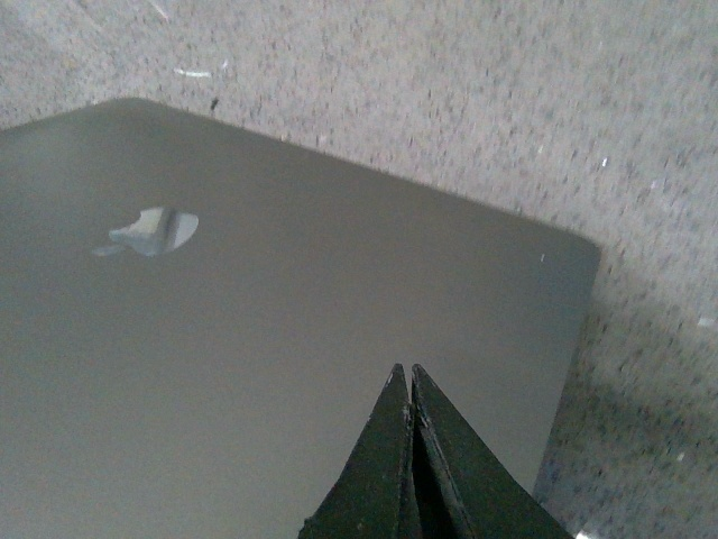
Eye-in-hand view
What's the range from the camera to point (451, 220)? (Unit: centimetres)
20.2 cm

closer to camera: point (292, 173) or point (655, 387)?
point (655, 387)

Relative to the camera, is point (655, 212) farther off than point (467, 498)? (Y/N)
Y

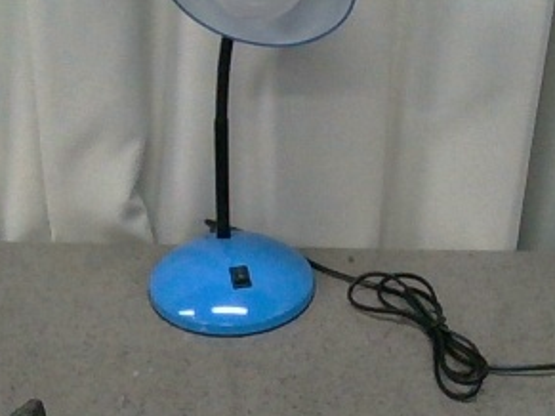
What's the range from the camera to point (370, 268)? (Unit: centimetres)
66.9 cm

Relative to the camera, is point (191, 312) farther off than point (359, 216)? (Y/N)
N

